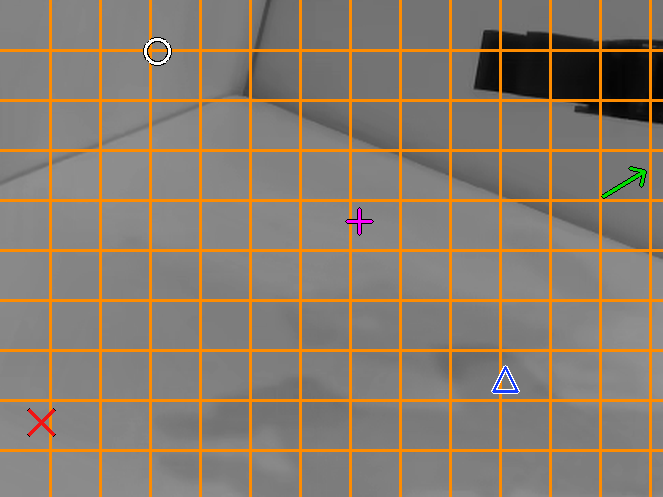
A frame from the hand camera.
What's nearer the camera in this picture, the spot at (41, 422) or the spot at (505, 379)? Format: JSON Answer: {"answer": "spot at (41, 422)"}
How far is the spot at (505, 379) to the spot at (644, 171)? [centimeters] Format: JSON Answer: {"answer_cm": 27.3}
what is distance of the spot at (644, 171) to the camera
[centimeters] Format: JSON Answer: {"answer_cm": 68.4}
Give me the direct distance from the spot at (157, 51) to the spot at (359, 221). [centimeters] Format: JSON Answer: {"answer_cm": 16.9}
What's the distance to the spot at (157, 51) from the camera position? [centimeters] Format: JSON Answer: {"answer_cm": 61.4}
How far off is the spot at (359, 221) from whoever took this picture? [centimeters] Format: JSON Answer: {"answer_cm": 60.1}
